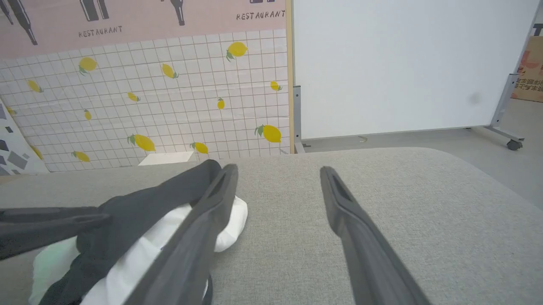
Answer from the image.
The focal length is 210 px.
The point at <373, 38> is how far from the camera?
Roughly 917 millimeters

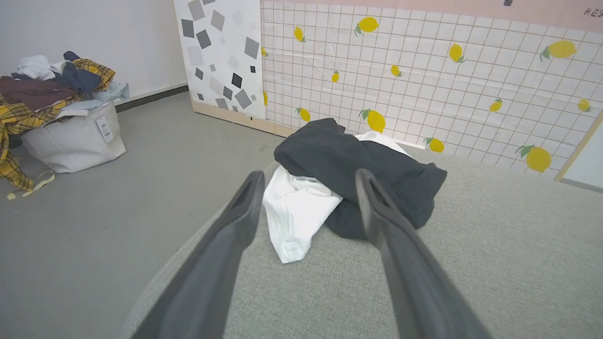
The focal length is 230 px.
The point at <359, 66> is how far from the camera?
Roughly 931 millimeters

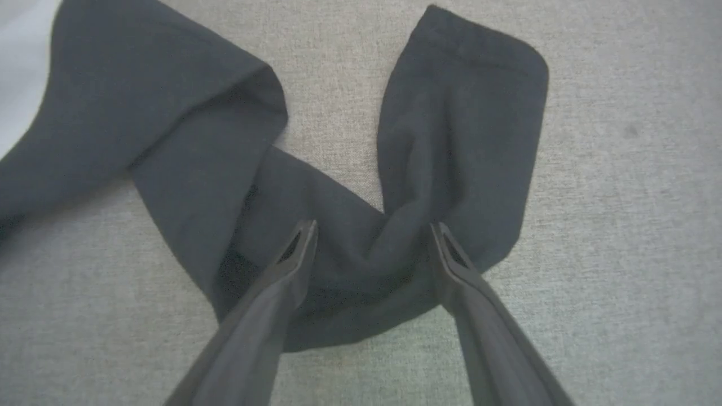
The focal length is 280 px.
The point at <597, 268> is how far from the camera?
Roughly 121 millimeters

